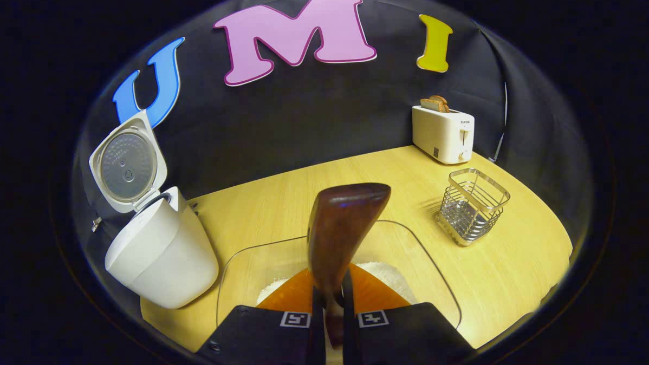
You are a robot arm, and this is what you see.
What is the distance between the camera and the dark wooden spoon at (x=342, y=230), in cm? -> 7.0 centimetres
Can you tell how far the cream toaster at (x=443, y=134) is from the camera, in cm? -> 36.3 centimetres
delta depth the point at (x=304, y=104) vs the point at (x=314, y=299), in cm? -> 30.5 centimetres
distance camera the point at (x=325, y=93)
In cm, please. -> 37.7 centimetres
Which of the point at (x=406, y=84) and the point at (x=241, y=248) is at the front, depth-wise? -> the point at (x=241, y=248)
quick check: the point at (x=401, y=243) or the point at (x=375, y=143) closer to cam? -> the point at (x=401, y=243)
Distance from the point at (x=406, y=84) to the dark wooden spoon at (x=342, y=230), in cm? -> 53.0 centimetres
Let me check the distance from the point at (x=375, y=143) to the cream toaster at (x=443, y=134). In cm, please. -> 22.0 centimetres
